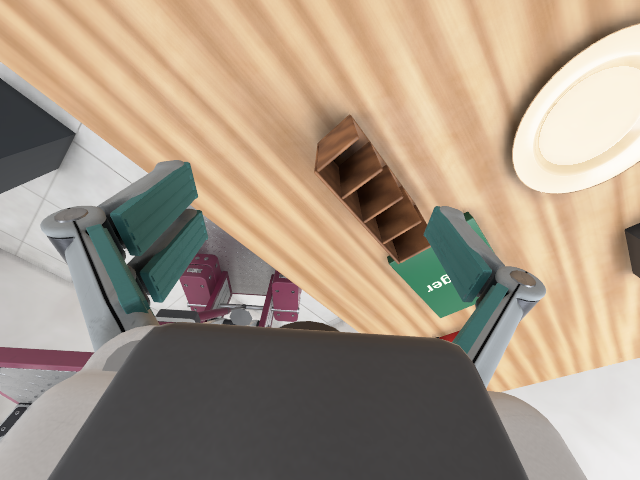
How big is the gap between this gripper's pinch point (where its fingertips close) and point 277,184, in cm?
28.8

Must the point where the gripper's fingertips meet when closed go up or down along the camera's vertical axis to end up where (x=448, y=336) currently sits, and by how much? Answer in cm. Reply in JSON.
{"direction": "down", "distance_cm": 26.1}

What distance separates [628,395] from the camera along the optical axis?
59.19 inches

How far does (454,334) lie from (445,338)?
24 millimetres

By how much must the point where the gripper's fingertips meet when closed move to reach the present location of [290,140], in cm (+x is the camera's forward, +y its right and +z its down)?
(22.8, -4.1, -12.9)

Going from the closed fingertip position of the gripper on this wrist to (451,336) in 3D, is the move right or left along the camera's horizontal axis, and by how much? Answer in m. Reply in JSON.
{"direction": "right", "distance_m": 0.336}

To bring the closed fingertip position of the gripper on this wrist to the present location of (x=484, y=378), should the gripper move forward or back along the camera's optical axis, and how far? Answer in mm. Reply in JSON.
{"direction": "back", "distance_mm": 68}

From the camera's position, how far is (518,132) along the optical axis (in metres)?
0.329

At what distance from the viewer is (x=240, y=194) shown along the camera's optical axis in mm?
415

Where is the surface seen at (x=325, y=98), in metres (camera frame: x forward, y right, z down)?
(0.327, 0.007, -0.186)

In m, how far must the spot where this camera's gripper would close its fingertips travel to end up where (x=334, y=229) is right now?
0.322

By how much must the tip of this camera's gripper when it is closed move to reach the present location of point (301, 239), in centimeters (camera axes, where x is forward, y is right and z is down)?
(33.7, -3.3, 1.4)

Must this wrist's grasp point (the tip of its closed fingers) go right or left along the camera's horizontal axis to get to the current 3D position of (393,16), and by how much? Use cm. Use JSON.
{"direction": "right", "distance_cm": 8.4}

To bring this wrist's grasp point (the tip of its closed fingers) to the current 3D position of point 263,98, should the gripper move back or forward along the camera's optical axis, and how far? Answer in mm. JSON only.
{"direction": "forward", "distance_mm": 197}

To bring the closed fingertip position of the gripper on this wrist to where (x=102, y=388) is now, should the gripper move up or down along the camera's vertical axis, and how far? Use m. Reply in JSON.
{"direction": "down", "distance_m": 0.037}

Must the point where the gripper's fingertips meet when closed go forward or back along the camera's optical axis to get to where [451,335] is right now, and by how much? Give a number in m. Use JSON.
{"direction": "forward", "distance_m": 0.502}

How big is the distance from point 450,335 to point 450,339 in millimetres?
10

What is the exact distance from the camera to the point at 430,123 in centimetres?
34.2

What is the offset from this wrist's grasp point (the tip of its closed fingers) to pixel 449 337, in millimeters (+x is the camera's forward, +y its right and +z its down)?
(501, 331, 263)
